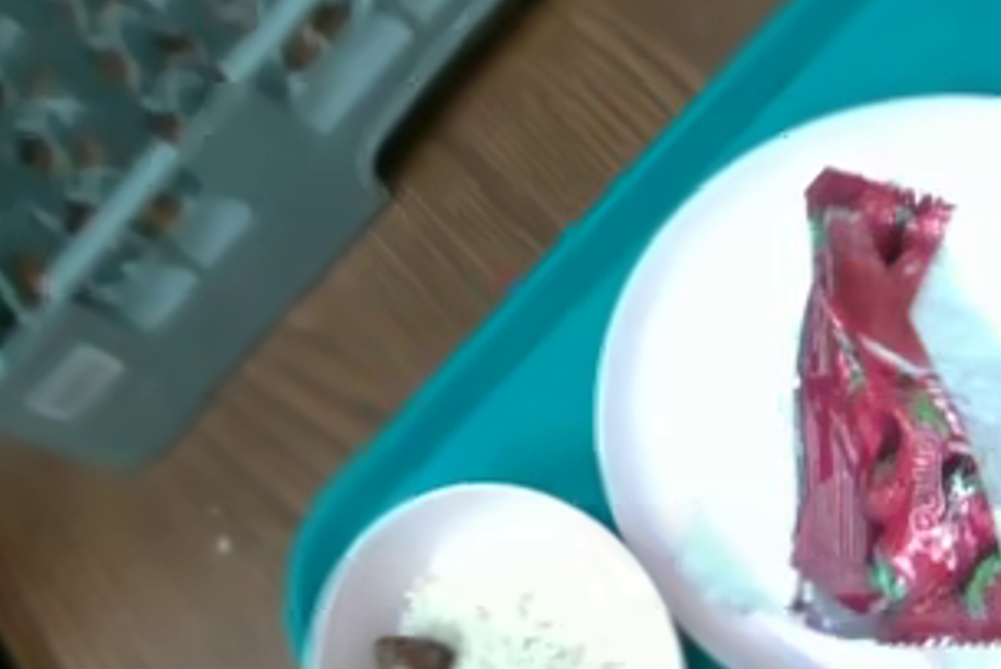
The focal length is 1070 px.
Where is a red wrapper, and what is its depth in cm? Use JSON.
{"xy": [900, 561], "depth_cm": 26.5}
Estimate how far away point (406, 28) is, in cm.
36.0
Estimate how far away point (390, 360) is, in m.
0.402
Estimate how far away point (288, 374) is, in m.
0.420
